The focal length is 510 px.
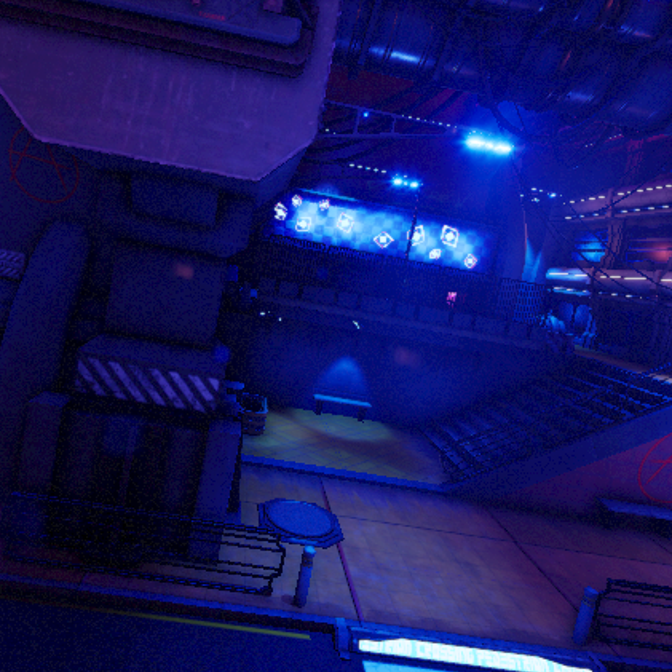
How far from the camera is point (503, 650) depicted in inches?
389

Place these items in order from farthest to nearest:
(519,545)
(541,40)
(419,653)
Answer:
(519,545)
(541,40)
(419,653)

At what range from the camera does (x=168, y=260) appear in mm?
9878

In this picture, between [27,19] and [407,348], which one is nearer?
[27,19]

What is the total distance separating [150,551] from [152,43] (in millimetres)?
8888

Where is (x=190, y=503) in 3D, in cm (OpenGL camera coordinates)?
(-291, -329, -999)

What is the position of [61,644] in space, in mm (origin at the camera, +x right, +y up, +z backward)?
(-4204, -4677, -7611)

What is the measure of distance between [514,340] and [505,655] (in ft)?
49.0

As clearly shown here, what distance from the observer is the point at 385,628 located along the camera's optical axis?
9.64 m

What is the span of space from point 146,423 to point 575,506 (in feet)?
45.3

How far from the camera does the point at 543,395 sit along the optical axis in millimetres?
21733

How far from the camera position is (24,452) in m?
9.15

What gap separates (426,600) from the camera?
1077 cm

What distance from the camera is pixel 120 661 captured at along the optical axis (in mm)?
7609

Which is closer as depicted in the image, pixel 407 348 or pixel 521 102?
pixel 521 102

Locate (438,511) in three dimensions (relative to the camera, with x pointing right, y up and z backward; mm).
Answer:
(2766, -4898, -15102)

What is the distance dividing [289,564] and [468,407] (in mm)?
14012

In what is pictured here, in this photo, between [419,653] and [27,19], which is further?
[419,653]

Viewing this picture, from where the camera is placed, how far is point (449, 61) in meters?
10.1

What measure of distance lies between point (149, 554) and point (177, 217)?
6.58m

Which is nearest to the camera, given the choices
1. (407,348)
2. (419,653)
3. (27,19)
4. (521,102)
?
(27,19)

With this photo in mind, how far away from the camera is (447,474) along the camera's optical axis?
17.9 metres

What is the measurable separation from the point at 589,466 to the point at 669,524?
2.71 m
